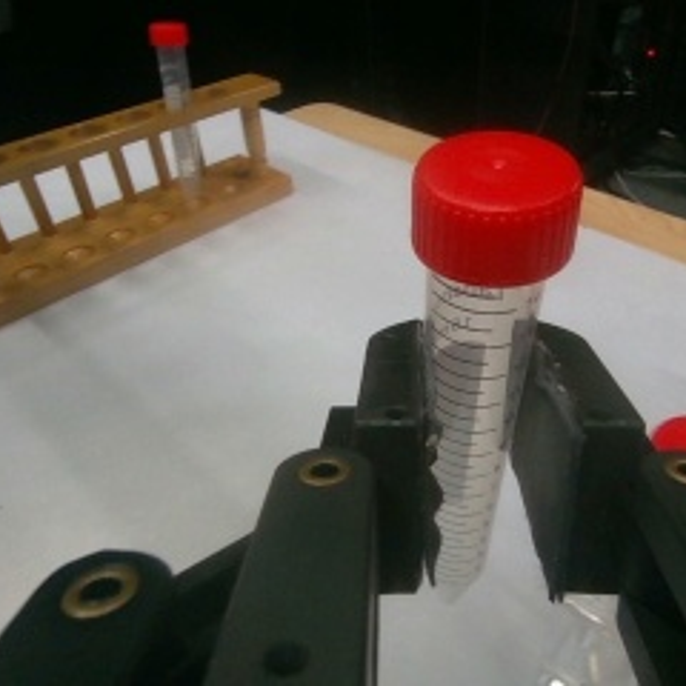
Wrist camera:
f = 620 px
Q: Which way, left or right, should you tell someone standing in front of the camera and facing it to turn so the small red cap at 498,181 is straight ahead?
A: left
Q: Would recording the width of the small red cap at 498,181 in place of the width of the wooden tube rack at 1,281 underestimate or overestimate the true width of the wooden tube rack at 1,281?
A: underestimate
